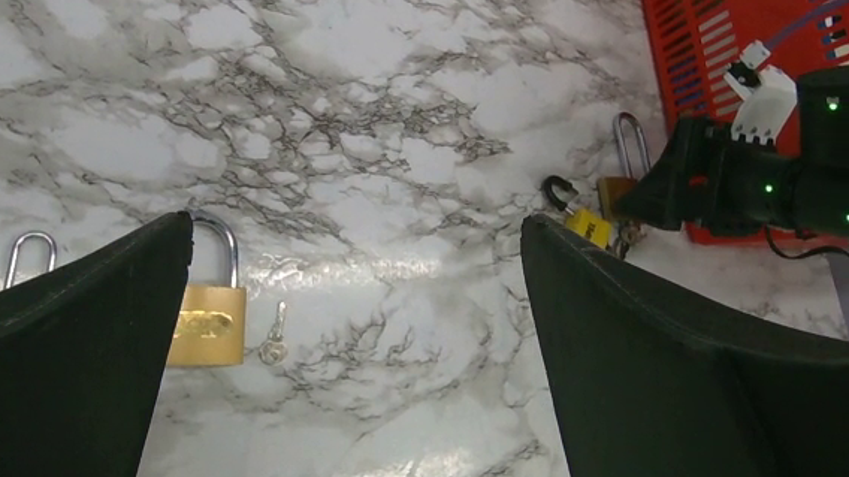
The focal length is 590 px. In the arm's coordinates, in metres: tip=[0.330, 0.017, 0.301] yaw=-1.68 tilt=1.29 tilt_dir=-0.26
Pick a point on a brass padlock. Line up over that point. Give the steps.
Brass padlock: at (211, 326)
Spot straight below the gripper: (164, 322)
Error right in the picture ≈ 0.026 m
Error up in the picture ≈ -0.002 m
Picture right, in the arm's axes = (cos(yaw), sin(yaw)) = (cos(-1.68), sin(-1.68)) = (-0.109, -0.994)
Picture up, in the arm's axes = (-sin(yaw), cos(yaw)) = (0.994, -0.109)
Move = error right · picture right + error up · picture up = 0.026 · (-0.109, -0.994) + (-0.002) · (0.994, -0.109) = (-0.005, -0.026) m
Goal = tip + move = (0.330, 0.017) + (-0.005, -0.026) = (0.325, -0.009) m
Length of the move = √((-0.005)² + (-0.026)²) = 0.026 m
Already lined up (within 0.02 m)? 0.026 ≥ 0.02, so no
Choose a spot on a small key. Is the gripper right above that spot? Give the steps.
Small key: at (274, 352)
Spot straight below the gripper: (164, 322)
Error right in the picture ≈ 0.076 m
Error up in the picture ≈ -0.016 m
Picture right, in the arm's axes = (cos(yaw), sin(yaw)) = (cos(-1.68), sin(-1.68)) = (-0.109, -0.994)
Picture up, in the arm's axes = (-sin(yaw), cos(yaw)) = (0.994, -0.109)
Move = error right · picture right + error up · picture up = 0.076 · (-0.109, -0.994) + (-0.016) · (0.994, -0.109) = (-0.024, -0.074) m
Goal = tip + move = (0.330, 0.017) + (-0.024, -0.074) = (0.306, -0.057) m
Length of the move = √((-0.024)² + (-0.074)²) = 0.078 m
Lined up (within 0.02 m)? 0.078 ≥ 0.02, so no
